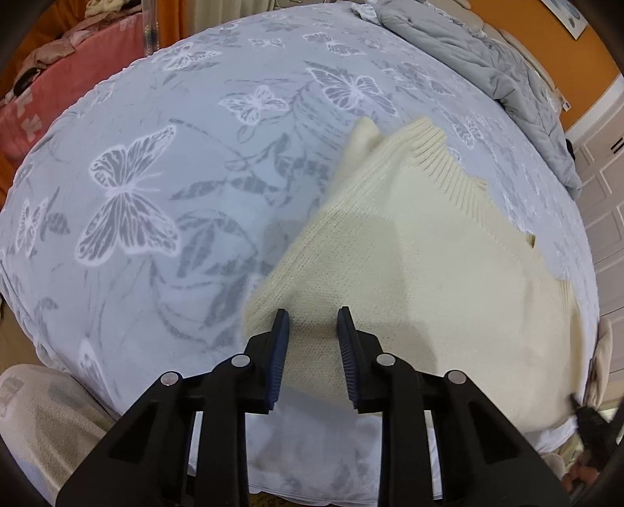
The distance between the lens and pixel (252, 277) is 15 centimetres.
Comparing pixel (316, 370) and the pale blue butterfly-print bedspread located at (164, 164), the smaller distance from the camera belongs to pixel (316, 370).
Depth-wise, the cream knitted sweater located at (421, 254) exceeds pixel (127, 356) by 8 centimetres.
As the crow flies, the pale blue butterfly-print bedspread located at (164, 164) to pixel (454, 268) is 27 centimetres.
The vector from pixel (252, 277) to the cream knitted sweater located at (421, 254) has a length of 14 centimetres.
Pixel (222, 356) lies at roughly 13 centimetres from the camera.
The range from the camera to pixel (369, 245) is 17 centimetres.
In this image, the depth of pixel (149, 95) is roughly 18 centimetres.
